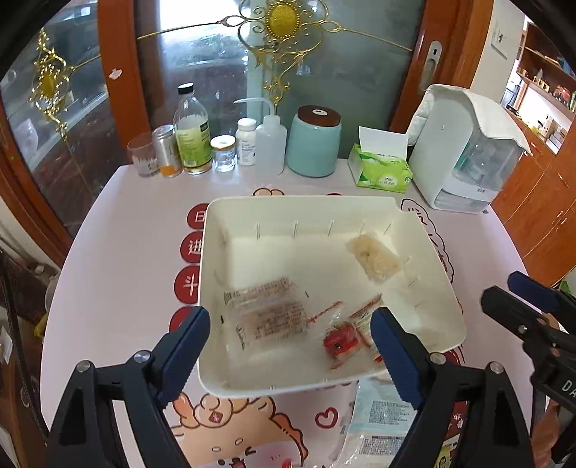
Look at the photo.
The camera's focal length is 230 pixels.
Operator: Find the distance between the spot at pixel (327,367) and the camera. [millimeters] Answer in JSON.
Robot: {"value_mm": 256}
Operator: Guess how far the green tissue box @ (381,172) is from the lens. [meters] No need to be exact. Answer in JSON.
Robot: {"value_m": 0.45}
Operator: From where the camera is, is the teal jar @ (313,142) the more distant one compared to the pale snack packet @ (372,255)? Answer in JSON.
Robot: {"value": true}
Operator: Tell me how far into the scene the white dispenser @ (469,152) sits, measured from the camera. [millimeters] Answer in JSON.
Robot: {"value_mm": 355}
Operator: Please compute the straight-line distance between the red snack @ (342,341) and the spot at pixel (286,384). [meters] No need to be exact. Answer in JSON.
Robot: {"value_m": 0.09}
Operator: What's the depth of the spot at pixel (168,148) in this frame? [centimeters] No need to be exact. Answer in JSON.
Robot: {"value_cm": 41}
